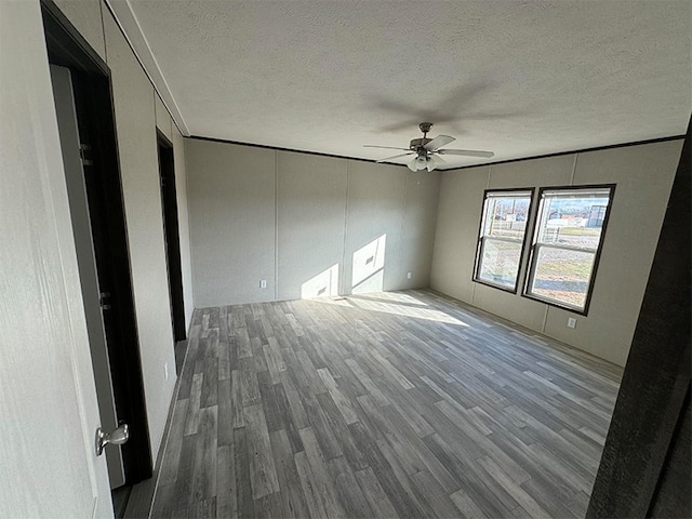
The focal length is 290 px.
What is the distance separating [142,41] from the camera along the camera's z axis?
1.57 m

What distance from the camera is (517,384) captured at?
2805 millimetres

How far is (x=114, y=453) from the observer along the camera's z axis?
1.54 meters

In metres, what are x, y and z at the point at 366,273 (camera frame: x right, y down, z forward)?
(0.38, 0.26, 5.43)

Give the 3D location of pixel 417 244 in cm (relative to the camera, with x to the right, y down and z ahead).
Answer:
(146, -30, 581)

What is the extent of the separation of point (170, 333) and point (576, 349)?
454cm

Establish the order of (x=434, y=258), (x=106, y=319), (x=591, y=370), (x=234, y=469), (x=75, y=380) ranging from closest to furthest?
1. (x=75, y=380)
2. (x=106, y=319)
3. (x=234, y=469)
4. (x=591, y=370)
5. (x=434, y=258)

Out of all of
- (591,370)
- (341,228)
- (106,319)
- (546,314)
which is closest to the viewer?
(106,319)

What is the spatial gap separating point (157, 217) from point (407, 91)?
1991 mm

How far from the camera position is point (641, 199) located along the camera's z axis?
9.91 ft

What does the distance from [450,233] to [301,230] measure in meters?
2.88

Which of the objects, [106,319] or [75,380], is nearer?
[75,380]

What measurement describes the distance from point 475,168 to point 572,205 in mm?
1674

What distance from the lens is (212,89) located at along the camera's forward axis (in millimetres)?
2158

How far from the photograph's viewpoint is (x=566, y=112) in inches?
89.5

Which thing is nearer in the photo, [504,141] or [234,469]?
[234,469]

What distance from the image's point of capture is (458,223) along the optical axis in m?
5.32

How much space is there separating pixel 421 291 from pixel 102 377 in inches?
205

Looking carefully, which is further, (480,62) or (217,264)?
(217,264)

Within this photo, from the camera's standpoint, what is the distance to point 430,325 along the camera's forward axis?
13.5ft

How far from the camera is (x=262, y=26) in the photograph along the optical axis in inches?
55.3

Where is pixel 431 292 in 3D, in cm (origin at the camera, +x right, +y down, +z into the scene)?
(175, 67, 582)

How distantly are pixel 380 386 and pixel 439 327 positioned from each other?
1766mm
